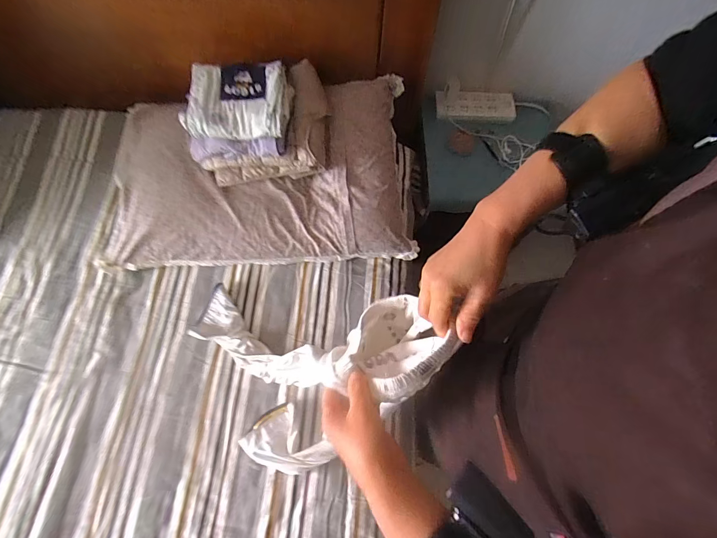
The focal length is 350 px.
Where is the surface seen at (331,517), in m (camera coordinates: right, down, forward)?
(-0.051, 0.470, 0.654)

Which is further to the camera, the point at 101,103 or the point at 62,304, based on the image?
the point at 101,103

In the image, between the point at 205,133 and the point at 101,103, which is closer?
the point at 205,133

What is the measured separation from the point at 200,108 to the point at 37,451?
761 millimetres

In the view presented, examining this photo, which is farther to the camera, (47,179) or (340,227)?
(47,179)

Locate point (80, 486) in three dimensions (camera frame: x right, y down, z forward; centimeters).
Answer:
(-53.9, 42.2, 67.1)

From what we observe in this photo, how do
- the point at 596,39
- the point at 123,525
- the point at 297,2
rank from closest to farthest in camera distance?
the point at 123,525 → the point at 297,2 → the point at 596,39

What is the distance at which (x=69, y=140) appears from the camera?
2.947 ft

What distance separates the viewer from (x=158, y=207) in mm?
782

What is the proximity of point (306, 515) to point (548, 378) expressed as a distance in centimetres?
61.8

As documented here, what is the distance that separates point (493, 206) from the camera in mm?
332

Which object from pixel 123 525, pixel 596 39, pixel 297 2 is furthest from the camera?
pixel 596 39

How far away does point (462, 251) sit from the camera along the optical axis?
33.0cm

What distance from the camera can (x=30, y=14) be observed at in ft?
2.492

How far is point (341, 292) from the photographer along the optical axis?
0.808 meters

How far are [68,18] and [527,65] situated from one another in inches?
45.76

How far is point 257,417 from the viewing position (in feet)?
2.342

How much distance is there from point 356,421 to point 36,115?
1.165 metres

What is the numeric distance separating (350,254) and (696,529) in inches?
28.10

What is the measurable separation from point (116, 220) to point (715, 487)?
1013 mm

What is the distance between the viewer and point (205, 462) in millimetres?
695

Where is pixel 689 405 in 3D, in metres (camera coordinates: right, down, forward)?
(0.139, 0.057, 0.145)

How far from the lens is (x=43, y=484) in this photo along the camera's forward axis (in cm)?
66.3
